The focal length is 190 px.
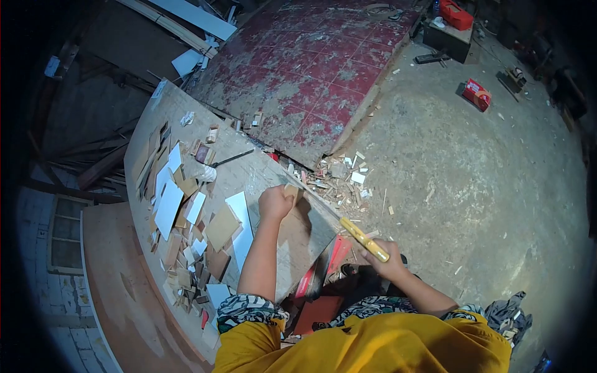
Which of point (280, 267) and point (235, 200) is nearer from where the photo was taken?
point (280, 267)

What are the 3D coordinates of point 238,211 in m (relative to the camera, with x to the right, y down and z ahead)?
(-0.263, 0.069, 0.682)

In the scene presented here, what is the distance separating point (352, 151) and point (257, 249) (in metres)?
1.081

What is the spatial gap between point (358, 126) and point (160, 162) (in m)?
1.390

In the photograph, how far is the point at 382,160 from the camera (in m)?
1.221

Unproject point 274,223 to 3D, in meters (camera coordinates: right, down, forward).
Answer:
(-0.083, 0.073, 0.450)

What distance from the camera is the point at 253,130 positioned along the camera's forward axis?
152.3cm

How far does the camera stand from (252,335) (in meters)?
0.225

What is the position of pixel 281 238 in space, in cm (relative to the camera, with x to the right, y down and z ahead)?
(-9.1, 14.9, 61.6)

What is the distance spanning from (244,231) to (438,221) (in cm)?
113.8

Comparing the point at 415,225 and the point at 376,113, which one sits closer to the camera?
the point at 415,225

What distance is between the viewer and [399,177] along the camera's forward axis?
3.836ft

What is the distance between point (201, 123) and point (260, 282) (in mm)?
924

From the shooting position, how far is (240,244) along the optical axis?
2.168 ft

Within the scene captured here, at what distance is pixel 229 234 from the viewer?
26.58 inches

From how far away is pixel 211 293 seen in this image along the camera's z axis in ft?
2.151

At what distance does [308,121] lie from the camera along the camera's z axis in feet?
4.350

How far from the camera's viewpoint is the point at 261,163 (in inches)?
27.18

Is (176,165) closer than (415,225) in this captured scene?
Yes

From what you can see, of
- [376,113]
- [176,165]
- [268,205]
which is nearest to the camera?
[268,205]

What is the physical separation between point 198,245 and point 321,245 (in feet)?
1.839

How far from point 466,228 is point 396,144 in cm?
77.9

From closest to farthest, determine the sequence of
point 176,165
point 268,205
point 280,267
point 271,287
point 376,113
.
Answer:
point 271,287 → point 268,205 → point 280,267 → point 176,165 → point 376,113
